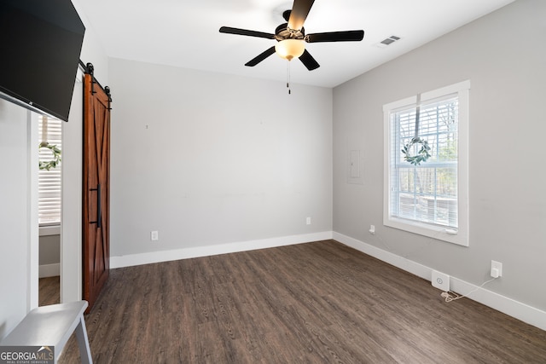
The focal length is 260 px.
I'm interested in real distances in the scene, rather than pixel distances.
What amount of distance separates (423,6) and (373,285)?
287 cm

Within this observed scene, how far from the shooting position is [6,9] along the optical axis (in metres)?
0.93

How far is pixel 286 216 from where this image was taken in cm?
448

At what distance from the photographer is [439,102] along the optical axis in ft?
9.66

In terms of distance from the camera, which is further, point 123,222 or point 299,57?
point 123,222

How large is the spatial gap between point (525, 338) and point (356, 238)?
234 cm

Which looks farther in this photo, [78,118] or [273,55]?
[273,55]

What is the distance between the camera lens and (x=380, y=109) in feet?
12.3

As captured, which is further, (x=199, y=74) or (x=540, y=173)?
(x=199, y=74)

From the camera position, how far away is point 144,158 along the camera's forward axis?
3.55m

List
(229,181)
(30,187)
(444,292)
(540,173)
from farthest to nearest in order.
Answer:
1. (229,181)
2. (444,292)
3. (540,173)
4. (30,187)

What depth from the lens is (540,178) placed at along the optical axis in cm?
214

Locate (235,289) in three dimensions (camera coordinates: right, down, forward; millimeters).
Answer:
(-419, 1186, 2832)

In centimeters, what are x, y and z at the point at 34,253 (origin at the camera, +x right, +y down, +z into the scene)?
(-141, 42, 151)

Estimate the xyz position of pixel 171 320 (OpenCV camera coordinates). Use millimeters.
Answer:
(-894, 1212, 2252)

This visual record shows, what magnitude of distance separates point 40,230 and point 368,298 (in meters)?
3.76

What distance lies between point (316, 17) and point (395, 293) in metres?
2.97

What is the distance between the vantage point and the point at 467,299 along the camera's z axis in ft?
8.52

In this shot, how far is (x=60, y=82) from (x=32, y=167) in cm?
53

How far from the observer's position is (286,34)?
7.19 feet

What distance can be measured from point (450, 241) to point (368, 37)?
2.46 metres

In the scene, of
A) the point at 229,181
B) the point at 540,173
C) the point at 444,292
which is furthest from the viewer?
the point at 229,181

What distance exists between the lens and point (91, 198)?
96.0 inches
